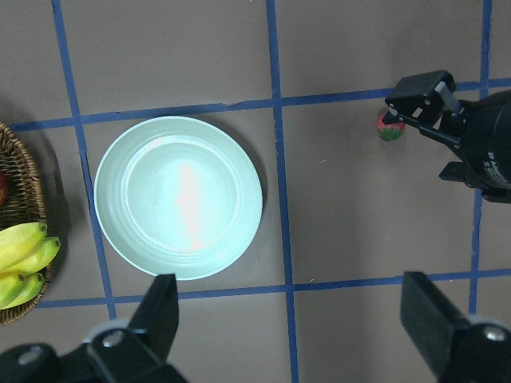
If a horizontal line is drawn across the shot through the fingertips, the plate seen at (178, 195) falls above it.
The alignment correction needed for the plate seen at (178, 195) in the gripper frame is 0.120 metres left and 0.029 metres down.
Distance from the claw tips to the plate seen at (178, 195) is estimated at 0.319 metres.
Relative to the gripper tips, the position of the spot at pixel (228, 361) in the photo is lower.
